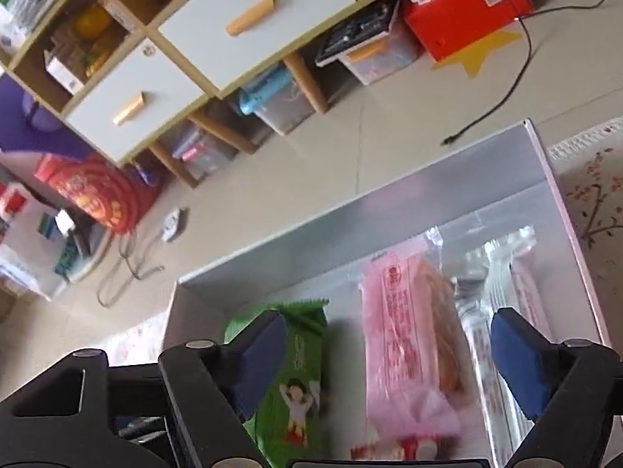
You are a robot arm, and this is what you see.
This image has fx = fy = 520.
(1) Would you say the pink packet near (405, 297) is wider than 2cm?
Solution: Yep
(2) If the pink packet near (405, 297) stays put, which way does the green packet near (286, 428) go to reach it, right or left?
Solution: Right
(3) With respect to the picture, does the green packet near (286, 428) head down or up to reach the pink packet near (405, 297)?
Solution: Up
